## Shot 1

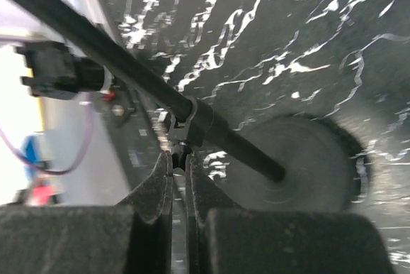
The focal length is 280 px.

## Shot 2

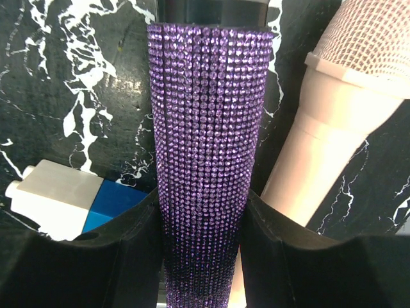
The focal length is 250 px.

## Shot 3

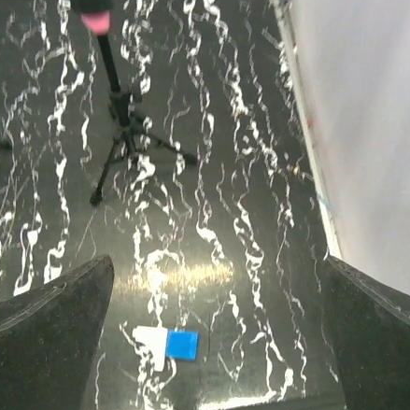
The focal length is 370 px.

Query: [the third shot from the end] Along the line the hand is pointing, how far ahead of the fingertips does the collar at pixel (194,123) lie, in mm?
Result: 13
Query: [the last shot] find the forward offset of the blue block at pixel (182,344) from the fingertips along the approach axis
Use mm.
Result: 93
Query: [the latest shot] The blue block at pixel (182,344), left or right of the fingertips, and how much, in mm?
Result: 43 left
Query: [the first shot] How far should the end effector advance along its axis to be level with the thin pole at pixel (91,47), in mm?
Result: 13
